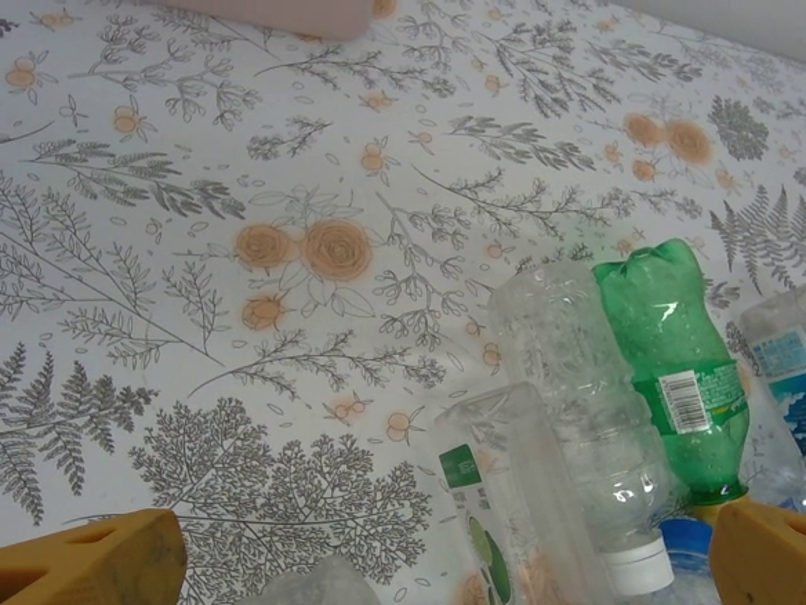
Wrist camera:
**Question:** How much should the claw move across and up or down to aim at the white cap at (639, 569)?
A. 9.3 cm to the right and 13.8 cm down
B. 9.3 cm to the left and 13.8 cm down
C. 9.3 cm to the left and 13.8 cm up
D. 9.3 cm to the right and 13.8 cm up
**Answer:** A

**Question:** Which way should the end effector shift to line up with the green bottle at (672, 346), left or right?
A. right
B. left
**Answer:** A

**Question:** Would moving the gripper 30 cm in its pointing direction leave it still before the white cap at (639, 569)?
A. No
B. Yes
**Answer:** A

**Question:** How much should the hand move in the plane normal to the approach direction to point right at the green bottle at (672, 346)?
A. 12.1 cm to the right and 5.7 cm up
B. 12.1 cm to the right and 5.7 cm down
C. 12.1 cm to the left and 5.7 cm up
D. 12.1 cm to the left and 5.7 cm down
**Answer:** B

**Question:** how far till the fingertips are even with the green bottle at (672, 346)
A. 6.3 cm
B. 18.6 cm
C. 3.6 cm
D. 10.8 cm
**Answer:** B

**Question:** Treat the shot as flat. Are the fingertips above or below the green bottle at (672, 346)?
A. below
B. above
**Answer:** A

